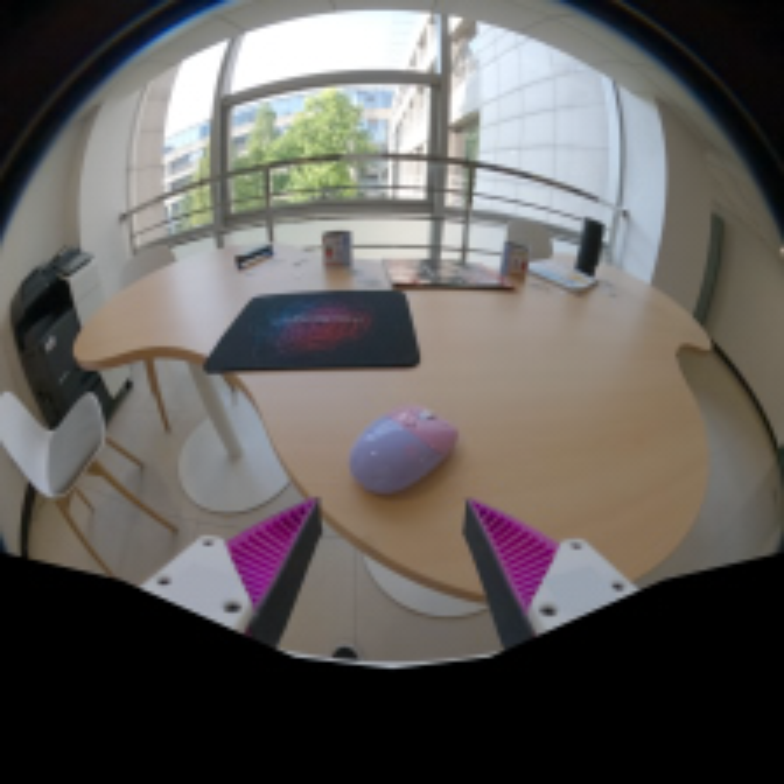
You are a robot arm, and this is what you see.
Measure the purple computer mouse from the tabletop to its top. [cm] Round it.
I'd say 4 cm.
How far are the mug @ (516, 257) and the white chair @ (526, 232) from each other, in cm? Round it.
Around 110 cm.
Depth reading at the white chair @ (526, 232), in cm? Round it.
That's 146 cm.
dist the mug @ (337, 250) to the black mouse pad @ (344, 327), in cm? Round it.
Looks like 31 cm.
